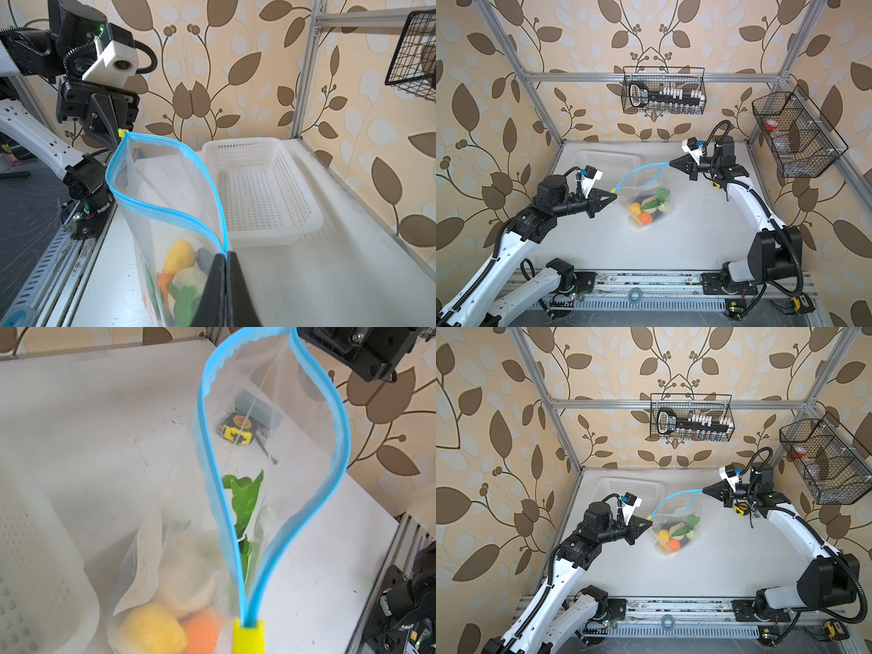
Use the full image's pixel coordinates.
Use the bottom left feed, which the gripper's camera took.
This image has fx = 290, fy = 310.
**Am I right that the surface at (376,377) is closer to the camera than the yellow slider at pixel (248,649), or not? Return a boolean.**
False

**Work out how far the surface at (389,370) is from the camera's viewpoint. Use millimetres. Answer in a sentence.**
From the viewpoint of this photo, the surface at (389,370) is 256 millimetres away.

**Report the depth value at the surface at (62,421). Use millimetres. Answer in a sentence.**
The scene depth at the surface at (62,421) is 500 millimetres.

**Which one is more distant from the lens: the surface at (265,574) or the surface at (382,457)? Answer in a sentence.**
Between the surface at (382,457) and the surface at (265,574), the one that lies farther from the camera is the surface at (382,457).

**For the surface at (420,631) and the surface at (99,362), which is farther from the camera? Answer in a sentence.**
For the surface at (420,631) versus the surface at (99,362), the deeper object is the surface at (99,362).

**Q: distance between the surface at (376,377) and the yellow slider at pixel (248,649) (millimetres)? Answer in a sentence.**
A string stretched from the surface at (376,377) to the yellow slider at pixel (248,649) would measure 269 millimetres.

